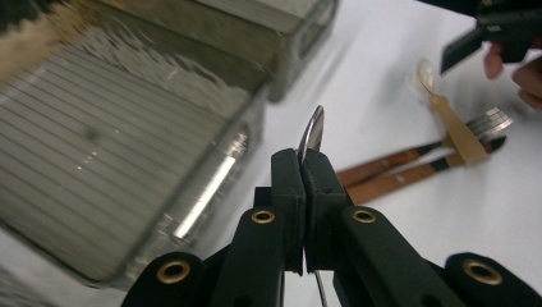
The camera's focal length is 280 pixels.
What's the length of the vector from pixel (503,118) to the pale wooden spoon located at (448,115)?

The pale wooden spoon located at (448,115) lies at a distance from pixel (503,118) of about 5.4 centimeters.

Work out how far the pale wooden spoon located at (448,115) is from the camera's viewpoint.

Measured from the camera, the pale wooden spoon located at (448,115) is 26.8 centimeters away.

Is pixel (183,256) nearer the camera than pixel (51,242), or is it the reverse?

Between pixel (183,256) and pixel (51,242), the one more in the foreground is pixel (183,256).

How much distance separates the camera from pixel (503,118)?

From where the picture was taken, pixel (503,118) is about 26.8 centimeters away.

Would you say pixel (468,92) sits under 70 centimeters away from the camera?

Yes.

Pixel (41,72) — depth?

Pixel (41,72) is at a depth of 27.1 centimeters.

